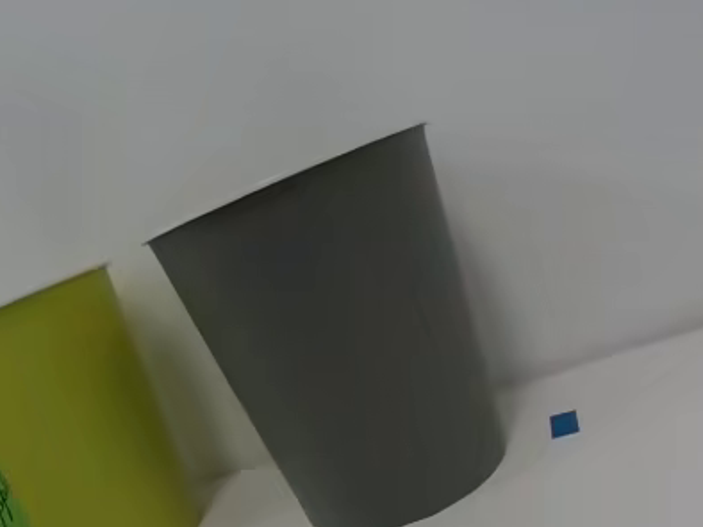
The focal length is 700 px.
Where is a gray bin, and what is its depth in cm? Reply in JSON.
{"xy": [345, 340], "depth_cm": 41.1}
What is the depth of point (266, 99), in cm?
55.3
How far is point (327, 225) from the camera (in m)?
0.389
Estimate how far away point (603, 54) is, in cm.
50.3
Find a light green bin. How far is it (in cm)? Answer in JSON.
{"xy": [57, 408], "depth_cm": 49.5}
